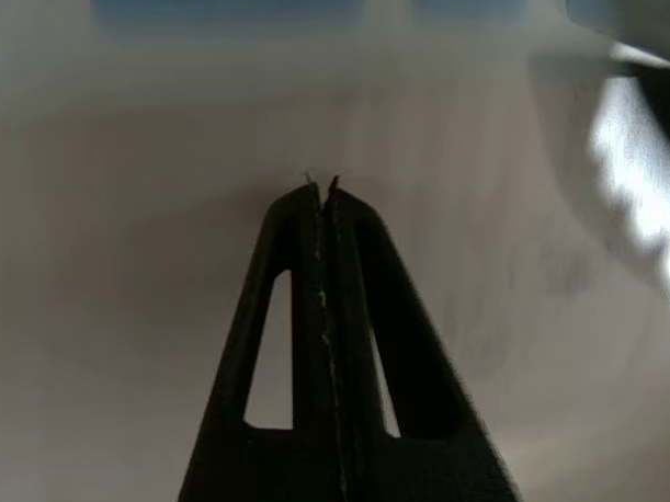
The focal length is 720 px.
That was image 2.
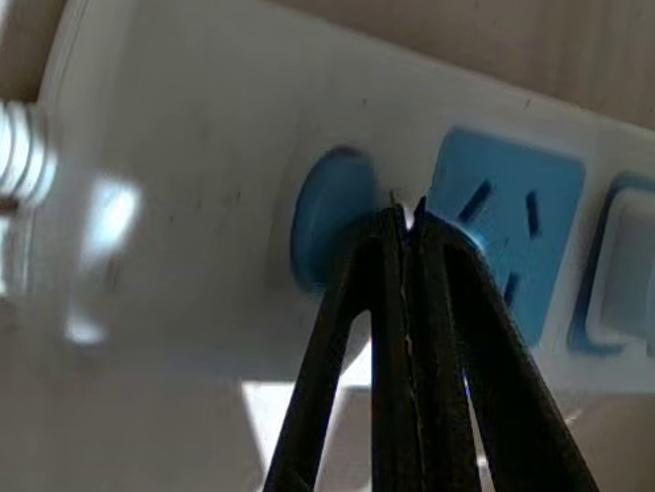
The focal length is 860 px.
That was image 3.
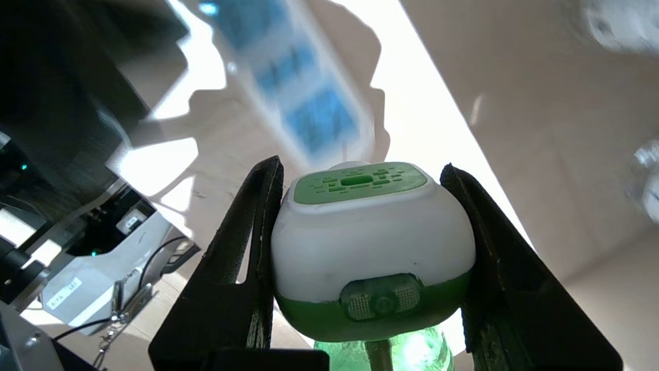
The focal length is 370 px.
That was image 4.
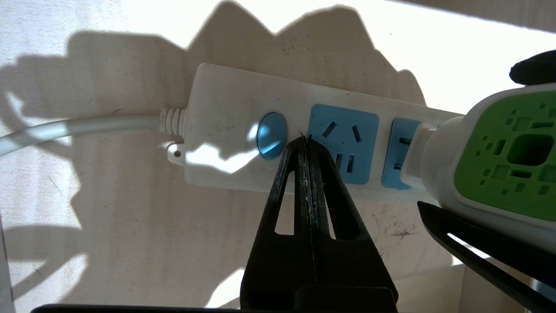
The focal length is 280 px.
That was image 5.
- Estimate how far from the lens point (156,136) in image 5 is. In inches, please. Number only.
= 5.7
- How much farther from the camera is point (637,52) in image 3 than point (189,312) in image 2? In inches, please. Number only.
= 1.9
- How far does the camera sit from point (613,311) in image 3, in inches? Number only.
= 7.0
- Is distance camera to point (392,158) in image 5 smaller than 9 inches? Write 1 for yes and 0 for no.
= 1
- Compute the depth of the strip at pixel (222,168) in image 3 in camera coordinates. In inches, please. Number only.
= 5.1
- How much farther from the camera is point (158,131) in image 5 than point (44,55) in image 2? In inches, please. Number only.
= 1.1
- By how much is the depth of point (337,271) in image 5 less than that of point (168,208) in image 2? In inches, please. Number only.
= 2.5
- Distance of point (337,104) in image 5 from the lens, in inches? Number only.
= 5.7
